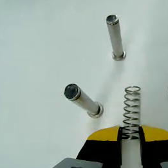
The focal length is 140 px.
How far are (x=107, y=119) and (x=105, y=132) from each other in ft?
0.129

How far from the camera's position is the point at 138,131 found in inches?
4.59

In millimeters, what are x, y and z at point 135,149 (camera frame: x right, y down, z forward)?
(44, 66, 116)

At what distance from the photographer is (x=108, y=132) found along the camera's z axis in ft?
0.320

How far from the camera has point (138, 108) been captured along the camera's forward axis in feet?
0.428

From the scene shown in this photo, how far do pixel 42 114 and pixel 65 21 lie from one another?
158 mm

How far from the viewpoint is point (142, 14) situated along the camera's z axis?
17.8 cm

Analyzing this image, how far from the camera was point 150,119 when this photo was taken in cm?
12.2

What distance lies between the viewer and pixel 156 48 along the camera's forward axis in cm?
14.9

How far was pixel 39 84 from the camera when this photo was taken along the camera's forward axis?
0.187 metres

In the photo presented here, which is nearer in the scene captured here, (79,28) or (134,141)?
(134,141)

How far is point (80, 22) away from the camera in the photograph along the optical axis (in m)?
0.211

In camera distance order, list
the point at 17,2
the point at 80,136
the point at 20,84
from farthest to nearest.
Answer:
1. the point at 17,2
2. the point at 20,84
3. the point at 80,136

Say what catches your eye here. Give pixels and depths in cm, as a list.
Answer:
- held spring [131,111]: 13.3 cm

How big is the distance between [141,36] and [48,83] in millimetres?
142

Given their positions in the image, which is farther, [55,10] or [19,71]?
[55,10]

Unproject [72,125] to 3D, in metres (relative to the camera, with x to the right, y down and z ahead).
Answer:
(-0.014, 0.046, 0.148)

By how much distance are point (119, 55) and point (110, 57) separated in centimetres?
1.4
